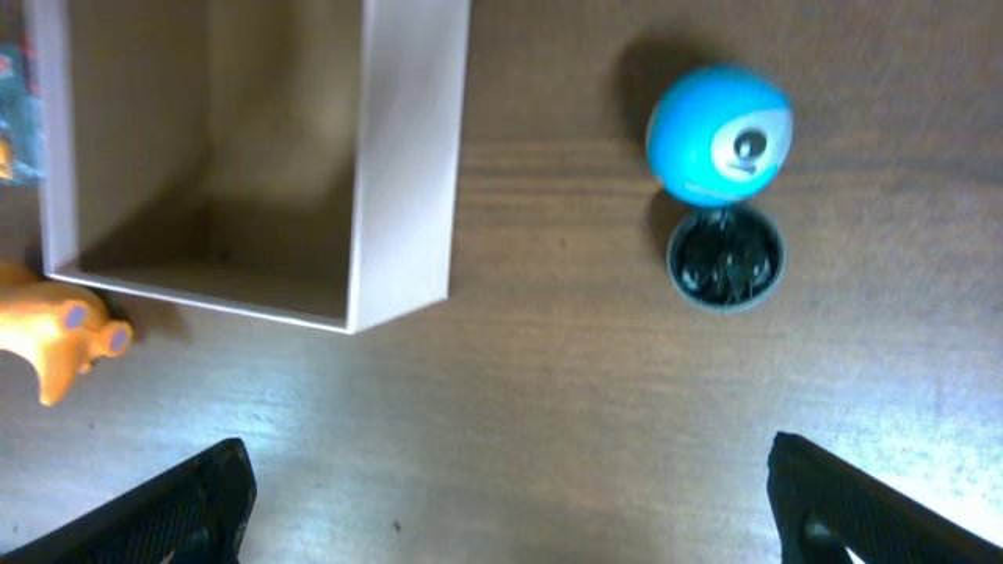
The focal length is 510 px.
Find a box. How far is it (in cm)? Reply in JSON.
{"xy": [253, 116], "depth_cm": 33.8}
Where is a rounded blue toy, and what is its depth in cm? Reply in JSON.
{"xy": [723, 118], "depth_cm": 20.2}
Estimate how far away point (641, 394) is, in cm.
28.5
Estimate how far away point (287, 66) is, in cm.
32.5
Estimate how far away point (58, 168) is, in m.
0.275
